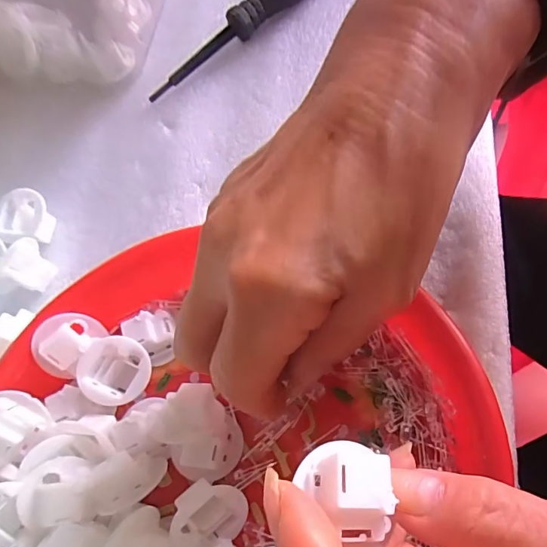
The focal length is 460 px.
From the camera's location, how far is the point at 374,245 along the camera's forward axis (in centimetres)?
13.1

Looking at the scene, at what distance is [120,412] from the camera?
9.00 inches

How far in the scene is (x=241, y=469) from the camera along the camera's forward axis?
0.677 feet

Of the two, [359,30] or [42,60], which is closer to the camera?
[359,30]

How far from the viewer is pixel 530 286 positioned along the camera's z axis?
1.694 feet

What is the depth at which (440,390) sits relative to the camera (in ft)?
0.631

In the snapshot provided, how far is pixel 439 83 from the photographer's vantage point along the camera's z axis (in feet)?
0.427

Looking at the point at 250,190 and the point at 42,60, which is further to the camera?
the point at 42,60

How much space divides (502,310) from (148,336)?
176 millimetres

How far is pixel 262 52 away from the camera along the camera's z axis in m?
0.327

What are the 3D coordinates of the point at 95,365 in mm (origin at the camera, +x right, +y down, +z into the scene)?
(-84, 47, 239)

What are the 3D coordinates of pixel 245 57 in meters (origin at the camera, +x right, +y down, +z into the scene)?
(-0.012, -0.133, 0.330)

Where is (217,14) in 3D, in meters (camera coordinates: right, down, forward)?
(-0.031, -0.166, 0.353)

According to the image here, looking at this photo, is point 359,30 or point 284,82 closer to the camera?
point 359,30

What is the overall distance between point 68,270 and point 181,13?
0.196 metres

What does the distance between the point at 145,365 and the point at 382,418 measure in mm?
118

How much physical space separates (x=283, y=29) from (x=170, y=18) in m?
0.085

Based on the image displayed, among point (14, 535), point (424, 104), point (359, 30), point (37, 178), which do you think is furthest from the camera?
point (37, 178)

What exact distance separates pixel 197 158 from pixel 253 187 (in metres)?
0.164

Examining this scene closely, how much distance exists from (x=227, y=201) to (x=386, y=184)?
5.1 centimetres

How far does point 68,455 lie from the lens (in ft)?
0.698

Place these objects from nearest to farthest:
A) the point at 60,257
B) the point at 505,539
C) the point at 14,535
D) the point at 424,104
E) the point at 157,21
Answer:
the point at 505,539 < the point at 424,104 < the point at 14,535 < the point at 60,257 < the point at 157,21

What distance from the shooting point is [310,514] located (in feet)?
0.329
